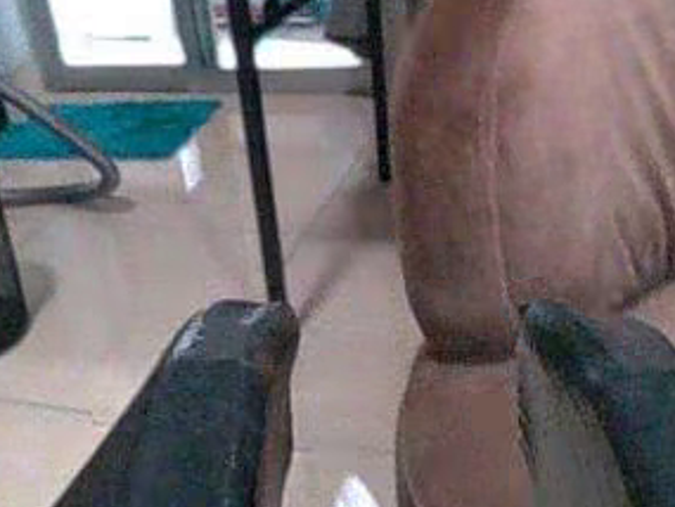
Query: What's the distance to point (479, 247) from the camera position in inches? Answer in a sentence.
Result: It's roughly 26.4 in from the lens.
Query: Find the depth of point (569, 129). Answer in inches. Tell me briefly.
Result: About 26.9 in from the camera.
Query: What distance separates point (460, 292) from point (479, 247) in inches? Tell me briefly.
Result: Somewhere around 1.5 in.
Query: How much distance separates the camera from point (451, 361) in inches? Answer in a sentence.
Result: It's roughly 28.9 in from the lens.
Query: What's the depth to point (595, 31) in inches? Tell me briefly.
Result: Around 27.7 in.
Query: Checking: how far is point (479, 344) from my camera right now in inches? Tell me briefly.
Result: 28.0 in.
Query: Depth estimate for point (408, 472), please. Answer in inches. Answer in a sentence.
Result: It's roughly 26.2 in from the lens.
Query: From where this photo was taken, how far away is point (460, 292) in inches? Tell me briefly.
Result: 27.0 in, roughly.
